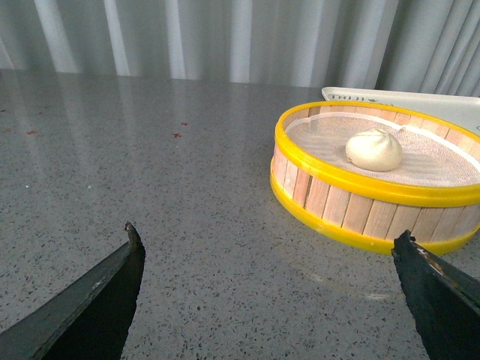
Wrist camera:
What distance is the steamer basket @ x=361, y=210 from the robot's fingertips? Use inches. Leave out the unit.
7
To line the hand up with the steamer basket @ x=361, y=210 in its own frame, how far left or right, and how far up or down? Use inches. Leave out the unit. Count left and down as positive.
[-4, 3]
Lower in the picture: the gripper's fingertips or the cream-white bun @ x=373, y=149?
the gripper's fingertips
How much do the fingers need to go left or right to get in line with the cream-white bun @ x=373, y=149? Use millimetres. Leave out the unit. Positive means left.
-130
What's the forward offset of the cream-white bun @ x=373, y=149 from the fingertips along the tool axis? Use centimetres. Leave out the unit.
21
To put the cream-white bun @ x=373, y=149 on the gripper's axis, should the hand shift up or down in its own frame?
down
